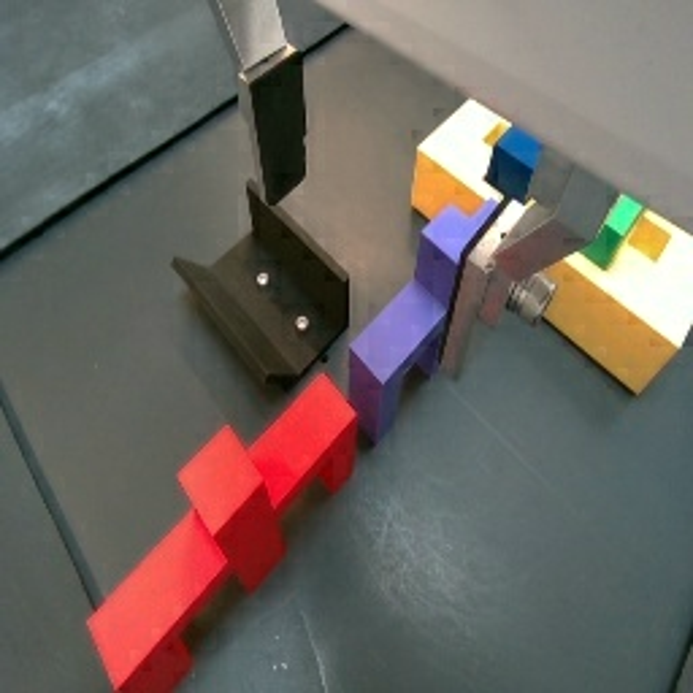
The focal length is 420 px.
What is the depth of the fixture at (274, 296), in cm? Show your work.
True size ≈ 12.0 cm
Opposite edges: (231, 250), (327, 353)
Size in pixels = √((327 − 231)² + (353 − 250)²) = 141 px
Depth = focal length × true size / size in pixels = 420 × 12.0 / 141 = 35.7 cm
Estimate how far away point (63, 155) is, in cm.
41.0
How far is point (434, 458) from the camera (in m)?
0.308
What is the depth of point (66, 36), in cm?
41.3
